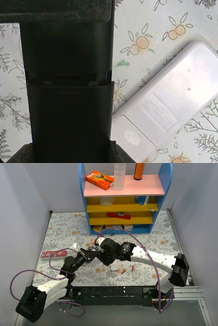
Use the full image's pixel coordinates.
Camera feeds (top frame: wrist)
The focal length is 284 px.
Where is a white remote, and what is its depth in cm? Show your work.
Location: (175, 100)
Edges: (149, 81), (187, 121)
Apparent span = sqrt((187 - 149)^2 + (121 - 81)^2) = 55 px
Real span ≈ 5.3 cm
Distance from the camera = focal length * real span / apparent span = 284 * 5.3 / 55 = 27.4 cm
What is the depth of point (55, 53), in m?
0.120
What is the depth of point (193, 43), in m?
0.256
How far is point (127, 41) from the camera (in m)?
0.274
